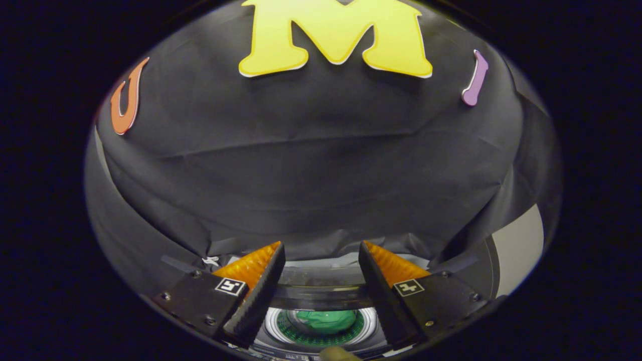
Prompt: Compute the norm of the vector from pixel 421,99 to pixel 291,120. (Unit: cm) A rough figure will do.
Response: 30 cm

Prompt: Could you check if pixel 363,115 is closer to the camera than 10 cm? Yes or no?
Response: no

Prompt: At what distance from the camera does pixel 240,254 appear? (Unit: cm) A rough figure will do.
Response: 82 cm

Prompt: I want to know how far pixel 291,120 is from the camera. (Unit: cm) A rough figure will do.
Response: 30 cm

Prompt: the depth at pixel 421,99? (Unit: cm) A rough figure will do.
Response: 27 cm

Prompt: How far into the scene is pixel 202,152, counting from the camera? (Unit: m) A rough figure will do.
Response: 0.31 m

